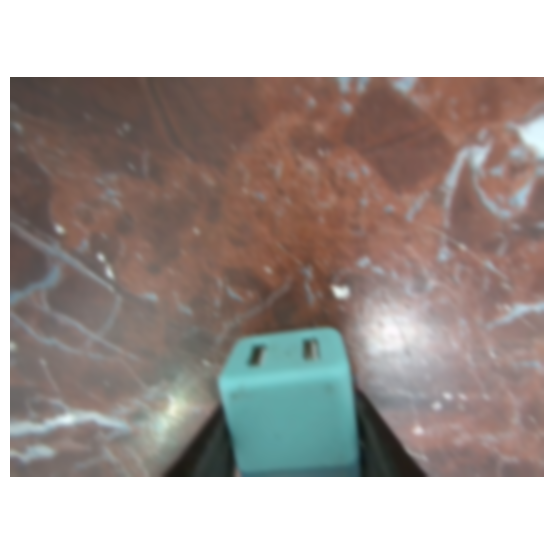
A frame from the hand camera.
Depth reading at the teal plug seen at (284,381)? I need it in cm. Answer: 6.5 centimeters
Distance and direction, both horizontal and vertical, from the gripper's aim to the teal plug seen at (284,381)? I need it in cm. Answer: Left 0.3 centimeters, then up 3.3 centimeters
